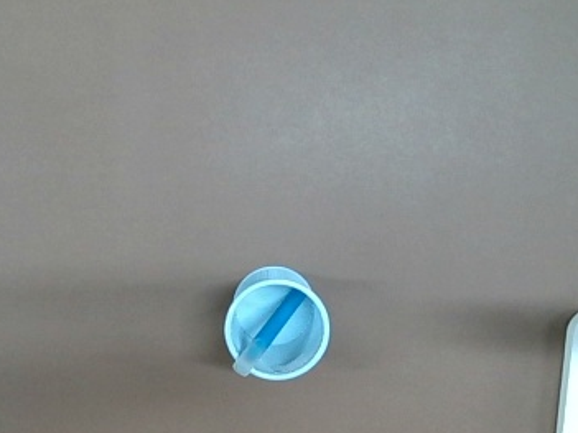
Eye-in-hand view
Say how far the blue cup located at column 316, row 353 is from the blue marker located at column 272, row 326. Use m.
Best guess: 0.056 meters.
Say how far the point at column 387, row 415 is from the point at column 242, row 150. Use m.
Best guess: 0.307 meters.
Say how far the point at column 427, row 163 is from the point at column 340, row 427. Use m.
Best guess: 0.279 meters.
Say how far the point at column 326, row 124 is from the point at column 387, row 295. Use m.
Best guess: 0.179 meters.
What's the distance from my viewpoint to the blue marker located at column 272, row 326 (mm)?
Maybe 584 millimeters.
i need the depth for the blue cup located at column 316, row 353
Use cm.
The depth is 54.7 centimeters.
